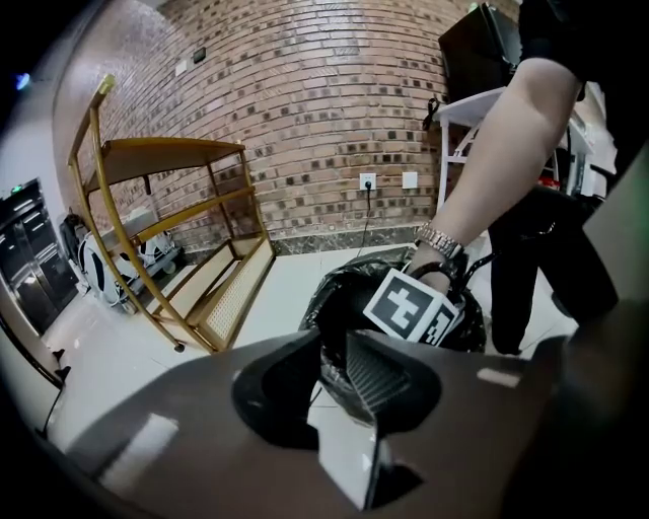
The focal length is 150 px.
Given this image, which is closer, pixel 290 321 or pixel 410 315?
pixel 410 315

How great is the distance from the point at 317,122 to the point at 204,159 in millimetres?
577

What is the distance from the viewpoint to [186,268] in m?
1.040

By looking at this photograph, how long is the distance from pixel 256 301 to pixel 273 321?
0.534ft

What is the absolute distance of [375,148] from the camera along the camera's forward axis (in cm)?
66.9

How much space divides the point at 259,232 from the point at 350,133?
0.765 metres

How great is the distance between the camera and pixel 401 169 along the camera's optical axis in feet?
2.352

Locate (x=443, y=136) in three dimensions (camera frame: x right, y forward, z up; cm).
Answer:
(53.8, 50.3, 56.2)

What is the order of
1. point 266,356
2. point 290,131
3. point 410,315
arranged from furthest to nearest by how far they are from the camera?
point 290,131, point 410,315, point 266,356

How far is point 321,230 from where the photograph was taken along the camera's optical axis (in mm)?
916

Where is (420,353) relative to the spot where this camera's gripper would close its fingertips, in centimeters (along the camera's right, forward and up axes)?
(3.4, -5.3, 0.9)

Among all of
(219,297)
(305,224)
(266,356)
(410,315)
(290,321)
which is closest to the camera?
(266,356)

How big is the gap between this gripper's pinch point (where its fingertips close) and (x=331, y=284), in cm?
14.8

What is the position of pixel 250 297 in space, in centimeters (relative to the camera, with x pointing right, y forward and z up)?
(-34.3, 62.6, -18.3)

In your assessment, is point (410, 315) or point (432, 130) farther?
point (432, 130)

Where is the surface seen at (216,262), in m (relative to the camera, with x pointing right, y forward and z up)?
(-0.638, 0.763, -0.033)

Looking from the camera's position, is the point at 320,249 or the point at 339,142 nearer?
the point at 339,142

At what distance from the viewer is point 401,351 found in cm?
6.3

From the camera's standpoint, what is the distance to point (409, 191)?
0.775 m

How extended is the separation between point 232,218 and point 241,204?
0.124 m

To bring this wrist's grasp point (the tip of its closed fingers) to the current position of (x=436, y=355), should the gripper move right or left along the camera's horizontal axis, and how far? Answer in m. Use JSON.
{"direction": "right", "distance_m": 0.039}

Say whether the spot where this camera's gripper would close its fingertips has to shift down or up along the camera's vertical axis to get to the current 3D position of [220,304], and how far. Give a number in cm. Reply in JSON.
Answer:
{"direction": "down", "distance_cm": 10.9}

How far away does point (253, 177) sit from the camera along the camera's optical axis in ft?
2.460

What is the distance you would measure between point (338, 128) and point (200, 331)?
98.8 centimetres

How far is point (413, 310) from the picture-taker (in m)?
0.136

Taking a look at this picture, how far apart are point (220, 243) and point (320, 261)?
74.6 cm

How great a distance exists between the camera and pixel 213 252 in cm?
74.6
